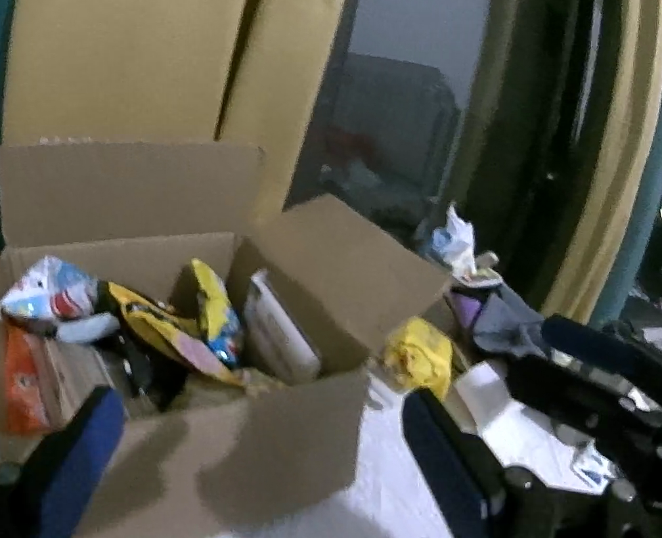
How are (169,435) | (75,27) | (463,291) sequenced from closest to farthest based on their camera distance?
(169,435) < (75,27) < (463,291)

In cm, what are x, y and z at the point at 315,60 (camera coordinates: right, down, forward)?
(-0.8, -20.1, 35.6)

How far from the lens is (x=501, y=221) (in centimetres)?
112.9

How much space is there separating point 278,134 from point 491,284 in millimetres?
353

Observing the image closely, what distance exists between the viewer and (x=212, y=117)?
0.348m

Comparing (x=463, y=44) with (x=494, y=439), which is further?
(x=463, y=44)

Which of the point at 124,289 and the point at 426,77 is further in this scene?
the point at 426,77

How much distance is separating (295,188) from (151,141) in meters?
0.233

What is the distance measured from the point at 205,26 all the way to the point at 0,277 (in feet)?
0.937

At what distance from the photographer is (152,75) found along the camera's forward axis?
0.289m

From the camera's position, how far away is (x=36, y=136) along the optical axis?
256 millimetres

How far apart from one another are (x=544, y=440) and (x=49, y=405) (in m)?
0.548

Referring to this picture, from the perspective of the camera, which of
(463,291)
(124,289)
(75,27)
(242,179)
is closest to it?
(75,27)

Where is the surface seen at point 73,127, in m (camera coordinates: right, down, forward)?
(-0.209, -0.124, 0.273)

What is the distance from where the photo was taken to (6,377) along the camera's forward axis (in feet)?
0.713

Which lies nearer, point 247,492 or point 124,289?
point 247,492

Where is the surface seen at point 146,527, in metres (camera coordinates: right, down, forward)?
(-0.110, 0.164, 0.197)

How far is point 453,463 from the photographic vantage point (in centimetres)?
8.3

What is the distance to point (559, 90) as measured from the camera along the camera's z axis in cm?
88.9

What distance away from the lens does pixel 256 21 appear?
0.309 meters

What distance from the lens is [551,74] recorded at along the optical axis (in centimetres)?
92.1

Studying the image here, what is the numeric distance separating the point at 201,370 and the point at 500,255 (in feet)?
3.422

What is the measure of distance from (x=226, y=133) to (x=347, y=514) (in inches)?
14.62
